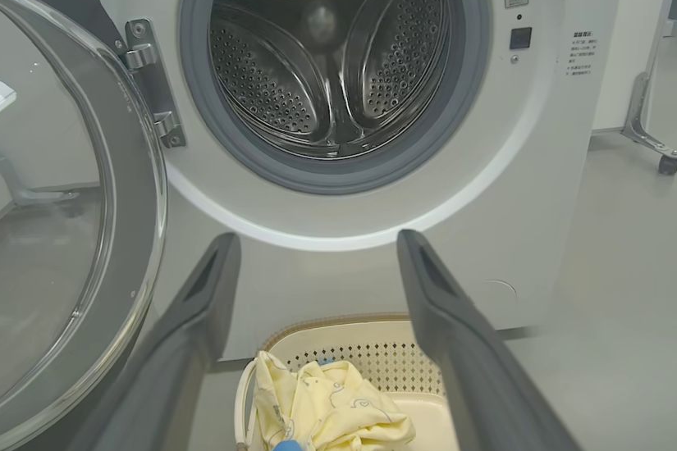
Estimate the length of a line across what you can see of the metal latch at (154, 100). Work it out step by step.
Physical size ≈ 13.6 cm
Edge pixels: (131, 21), (168, 147)
Size in the image = √((168 − 131)² + (147 − 21)²) = 131 px
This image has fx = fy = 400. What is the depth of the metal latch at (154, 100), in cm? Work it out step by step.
Distance = focal length × physical size / size in the image = 400 × 13.6 / 131 = 41.5 cm
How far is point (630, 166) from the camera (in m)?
1.056
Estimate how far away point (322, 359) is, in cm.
53.5
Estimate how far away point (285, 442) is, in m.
0.413
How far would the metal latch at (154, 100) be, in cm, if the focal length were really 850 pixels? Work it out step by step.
Distance = focal length × physical size / size in the image = 850 × 13.6 / 131 = 88.2 cm
